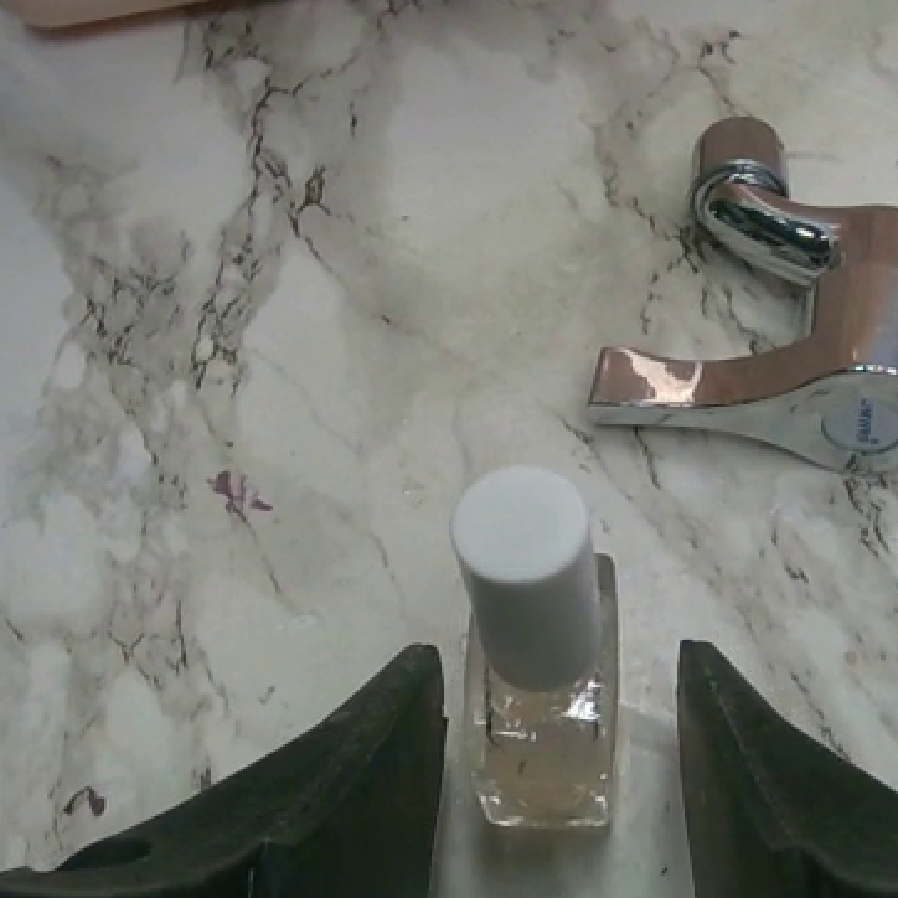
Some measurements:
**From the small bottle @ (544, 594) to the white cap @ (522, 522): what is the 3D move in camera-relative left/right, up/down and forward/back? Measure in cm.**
left by 0.2 centimeters, then up by 0.8 centimeters, then forward by 0.0 centimeters

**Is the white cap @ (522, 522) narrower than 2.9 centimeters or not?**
yes

